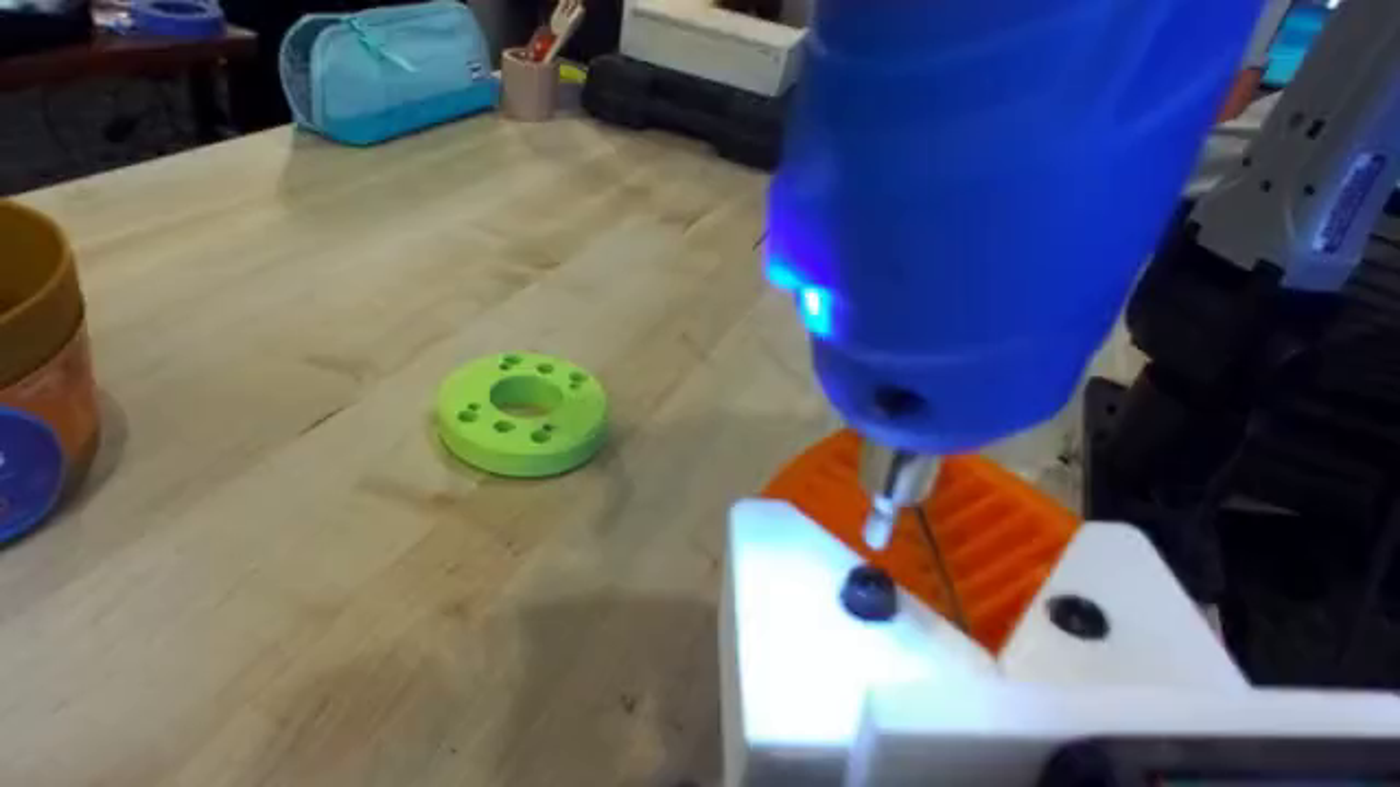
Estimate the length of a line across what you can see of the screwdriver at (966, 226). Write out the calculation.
Real span ≈ 5.3 cm
Edge pixels: (783, 144), (1126, 299)
Span in the image = √((1126 − 783)² + (299 − 144)²) = 376 px
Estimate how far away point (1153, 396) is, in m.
0.446
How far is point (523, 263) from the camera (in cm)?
57.8
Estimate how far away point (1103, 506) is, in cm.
44.8
